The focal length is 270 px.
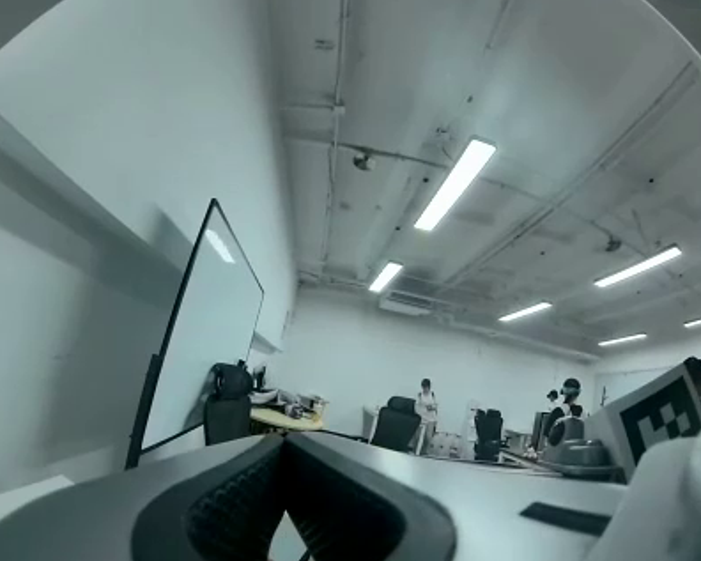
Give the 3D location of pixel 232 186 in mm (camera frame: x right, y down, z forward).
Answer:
(-612, -525, 1318)

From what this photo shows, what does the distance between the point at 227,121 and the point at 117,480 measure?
141.2cm

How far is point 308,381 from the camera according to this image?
16.375ft

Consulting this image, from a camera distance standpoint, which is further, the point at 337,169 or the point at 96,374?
the point at 337,169

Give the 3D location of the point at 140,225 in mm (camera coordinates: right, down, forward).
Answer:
(-612, -183, 635)

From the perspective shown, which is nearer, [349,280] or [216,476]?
[216,476]

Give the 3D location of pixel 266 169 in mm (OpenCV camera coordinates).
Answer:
(-596, -853, 1878)

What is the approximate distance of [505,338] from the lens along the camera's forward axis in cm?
617.7

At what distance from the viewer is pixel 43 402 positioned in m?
0.394

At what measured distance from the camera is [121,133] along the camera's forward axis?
482 millimetres

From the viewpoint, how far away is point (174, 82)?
2.089ft

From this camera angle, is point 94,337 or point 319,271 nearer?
point 94,337

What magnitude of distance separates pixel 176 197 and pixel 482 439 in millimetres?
6310

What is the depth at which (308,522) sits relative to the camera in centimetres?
7.8

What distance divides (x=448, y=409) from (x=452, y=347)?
4.330 ft

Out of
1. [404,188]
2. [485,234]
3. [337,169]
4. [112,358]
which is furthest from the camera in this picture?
[485,234]

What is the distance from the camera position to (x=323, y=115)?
1955mm

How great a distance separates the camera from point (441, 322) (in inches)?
236.51

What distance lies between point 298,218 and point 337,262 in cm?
154.6

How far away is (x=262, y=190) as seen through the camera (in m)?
1.900

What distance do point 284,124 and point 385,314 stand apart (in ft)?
14.607

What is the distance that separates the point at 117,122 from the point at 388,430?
10.946 ft

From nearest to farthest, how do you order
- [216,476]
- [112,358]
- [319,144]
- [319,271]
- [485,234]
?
1. [216,476]
2. [112,358]
3. [319,144]
4. [485,234]
5. [319,271]
